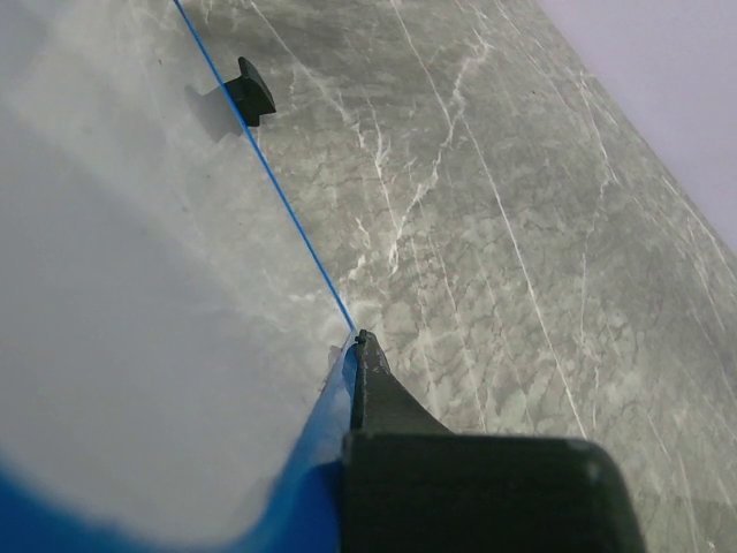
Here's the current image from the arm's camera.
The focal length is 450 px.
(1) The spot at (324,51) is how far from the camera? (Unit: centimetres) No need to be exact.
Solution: The z-distance from the camera to the spot at (324,51) is 31 cm.
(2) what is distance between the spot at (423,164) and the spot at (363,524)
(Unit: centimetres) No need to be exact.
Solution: As the crow flies, the spot at (423,164) to the spot at (363,524) is 30 cm.
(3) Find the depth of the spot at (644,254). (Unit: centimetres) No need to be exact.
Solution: The estimated depth of the spot at (644,254) from the camera is 42 cm.
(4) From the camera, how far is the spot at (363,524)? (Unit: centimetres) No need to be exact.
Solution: From where the picture was taken, the spot at (363,524) is about 3 cm away.
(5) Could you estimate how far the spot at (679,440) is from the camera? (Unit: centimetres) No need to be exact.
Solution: The depth of the spot at (679,440) is 31 cm.
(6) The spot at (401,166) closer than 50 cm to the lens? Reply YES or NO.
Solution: YES
